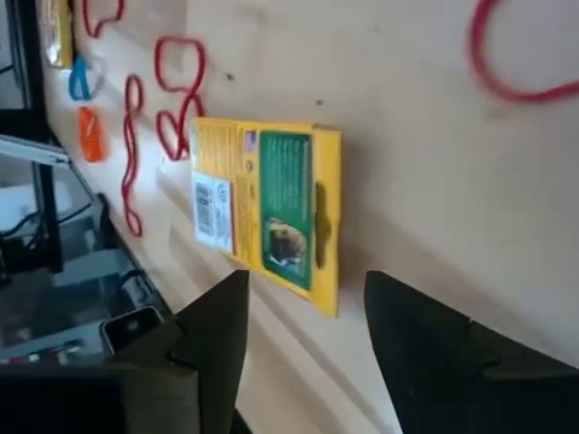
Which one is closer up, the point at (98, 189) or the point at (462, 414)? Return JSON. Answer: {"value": "point at (462, 414)"}
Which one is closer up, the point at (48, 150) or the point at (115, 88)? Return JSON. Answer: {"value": "point at (115, 88)"}
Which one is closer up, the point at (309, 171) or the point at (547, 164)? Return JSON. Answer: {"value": "point at (547, 164)"}
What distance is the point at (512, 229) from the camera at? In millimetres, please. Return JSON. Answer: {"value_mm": 109}
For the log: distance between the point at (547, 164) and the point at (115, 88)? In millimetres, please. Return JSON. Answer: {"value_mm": 317}
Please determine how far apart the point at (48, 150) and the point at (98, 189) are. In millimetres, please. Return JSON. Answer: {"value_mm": 148}
